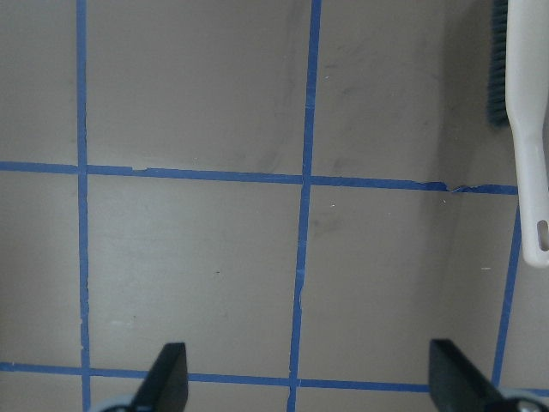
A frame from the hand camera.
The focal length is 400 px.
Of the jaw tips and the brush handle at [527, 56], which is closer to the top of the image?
The brush handle at [527, 56]

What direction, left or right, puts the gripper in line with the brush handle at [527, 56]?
Right

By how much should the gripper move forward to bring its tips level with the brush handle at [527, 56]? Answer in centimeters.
22 centimeters

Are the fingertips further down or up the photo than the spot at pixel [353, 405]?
Up

